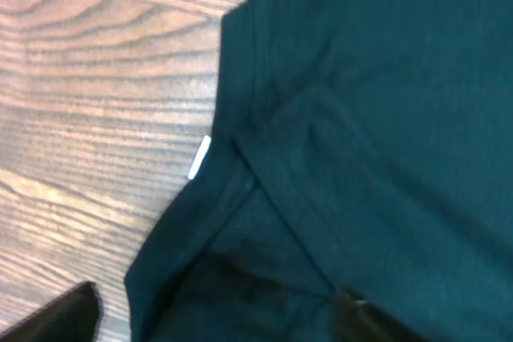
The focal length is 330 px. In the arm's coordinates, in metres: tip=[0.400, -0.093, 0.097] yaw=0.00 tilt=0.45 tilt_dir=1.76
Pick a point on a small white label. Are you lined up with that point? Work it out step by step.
Small white label: at (199, 157)
Going straight down, the gripper lands at: (230, 237)
Error right in the image ≈ -0.019 m
Error up in the image ≈ 0.047 m
Image right, in the arm's axes = (cos(yaw), sin(yaw)) = (cos(0.00), sin(0.00)) = (1.000, 0.000)
Image up, in the arm's axes = (-sin(yaw), cos(yaw)) = (0.000, 1.000)
Move = error right * image right + error up * image up = -0.019 * (1.000, 0.000) + 0.047 * (0.000, 1.000) = (-0.019, 0.047) m
Target = tip + move = (0.400, -0.093) + (-0.019, 0.047) = (0.381, -0.046) m
Distance to move = sqrt((-0.019)^2 + 0.047^2) = 0.051 m
Lined up (within 0.02 m)? 0.051 >= 0.02, so no
